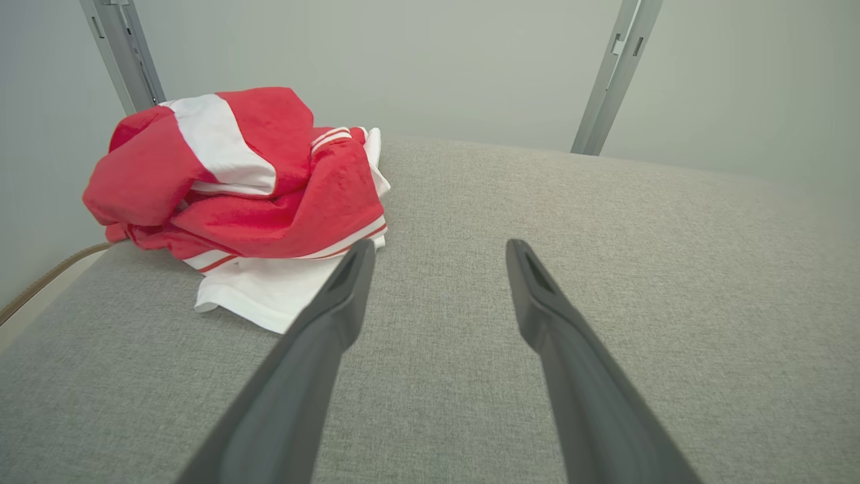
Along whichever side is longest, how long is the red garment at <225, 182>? Looks like 0.194 m.
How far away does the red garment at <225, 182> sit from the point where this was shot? 0.219 m or so.
